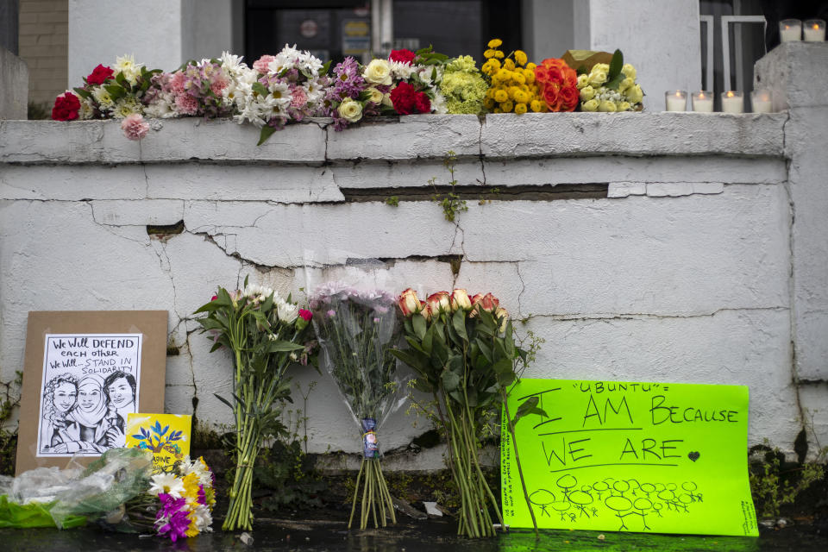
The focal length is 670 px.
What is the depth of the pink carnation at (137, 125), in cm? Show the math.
Edges: (120, 126), (150, 126)
Physical size ≈ 13.2 cm
Apparent size = 150 - 120 = 30 px
Distance from the camera = focal length × physical size / apparent size = 670 × 13.2 / 30 = 294.8 cm
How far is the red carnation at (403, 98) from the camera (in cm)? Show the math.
Edges: (402, 81), (402, 115)
Physical size ≈ 15.1 cm
Apparent size = 115 - 81 = 34 px
Distance from the camera = focal length × physical size / apparent size = 670 × 15.1 / 34 = 297.6 cm
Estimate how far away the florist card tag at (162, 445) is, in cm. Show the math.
Edges: (125, 441), (191, 441)
Physical size ≈ 27.5 cm
Apparent size = 191 - 125 = 66 px
Distance from the camera = focal length × physical size / apparent size = 670 × 27.5 / 66 = 279.2 cm
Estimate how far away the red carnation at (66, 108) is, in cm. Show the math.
Edges: (52, 106), (81, 106)
Physical size ≈ 13.6 cm
Apparent size = 81 - 52 = 29 px
Distance from the camera = focal length × physical size / apparent size = 670 × 13.6 / 29 = 314.2 cm
